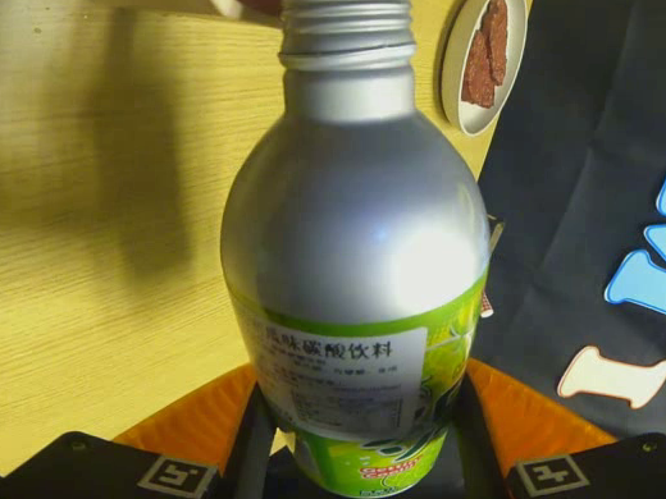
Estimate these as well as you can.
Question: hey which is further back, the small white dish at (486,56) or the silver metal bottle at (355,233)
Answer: The small white dish

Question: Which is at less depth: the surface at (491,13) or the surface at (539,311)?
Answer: The surface at (491,13)

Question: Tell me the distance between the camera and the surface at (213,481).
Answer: ~3in

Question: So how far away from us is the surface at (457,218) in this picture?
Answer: ~3in

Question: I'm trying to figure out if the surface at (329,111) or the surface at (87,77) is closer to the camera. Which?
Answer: The surface at (329,111)

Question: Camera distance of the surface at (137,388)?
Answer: ~12in

